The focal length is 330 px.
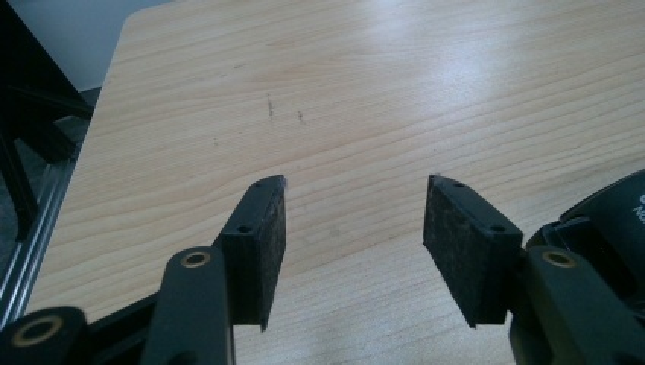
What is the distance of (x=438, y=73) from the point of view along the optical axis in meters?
0.251

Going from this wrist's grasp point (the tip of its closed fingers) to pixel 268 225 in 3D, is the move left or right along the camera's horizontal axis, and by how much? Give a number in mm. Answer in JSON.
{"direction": "left", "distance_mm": 23}

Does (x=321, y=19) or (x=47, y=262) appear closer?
(x=47, y=262)

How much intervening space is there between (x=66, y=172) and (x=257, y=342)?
1351 mm

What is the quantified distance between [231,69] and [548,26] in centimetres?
27.2

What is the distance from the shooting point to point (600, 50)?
0.243 meters

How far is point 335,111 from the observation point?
9.41 inches

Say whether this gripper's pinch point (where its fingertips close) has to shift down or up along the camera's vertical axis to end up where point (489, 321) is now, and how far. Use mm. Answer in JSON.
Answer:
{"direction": "down", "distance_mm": 25}

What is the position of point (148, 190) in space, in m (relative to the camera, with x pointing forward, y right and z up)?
(0.214, -0.114, -0.006)

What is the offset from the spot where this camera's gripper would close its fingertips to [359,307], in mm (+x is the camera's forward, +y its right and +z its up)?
(35, 7, -49)

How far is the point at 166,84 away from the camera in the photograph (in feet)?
0.969

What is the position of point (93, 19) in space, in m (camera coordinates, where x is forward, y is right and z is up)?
(1.162, -0.816, 0.579)

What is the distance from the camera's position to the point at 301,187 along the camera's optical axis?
0.198m

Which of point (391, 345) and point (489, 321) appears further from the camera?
point (391, 345)

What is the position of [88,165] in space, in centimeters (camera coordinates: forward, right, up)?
(23.9, -17.1, 1.2)

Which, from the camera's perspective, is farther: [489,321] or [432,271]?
[432,271]

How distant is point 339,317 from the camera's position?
0.147 meters

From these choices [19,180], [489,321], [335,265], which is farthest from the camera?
[19,180]

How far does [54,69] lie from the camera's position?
40.76 inches

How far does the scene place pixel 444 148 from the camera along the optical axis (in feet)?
0.666

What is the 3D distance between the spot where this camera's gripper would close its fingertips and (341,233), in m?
0.064

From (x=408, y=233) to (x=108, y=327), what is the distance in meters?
0.136

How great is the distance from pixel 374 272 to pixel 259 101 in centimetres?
16.6

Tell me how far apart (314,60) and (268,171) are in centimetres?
12.8

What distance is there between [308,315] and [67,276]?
5.43 inches

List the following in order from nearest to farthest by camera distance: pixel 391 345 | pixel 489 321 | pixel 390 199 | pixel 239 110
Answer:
pixel 489 321 < pixel 391 345 < pixel 390 199 < pixel 239 110

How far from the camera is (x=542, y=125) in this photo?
0.204 metres
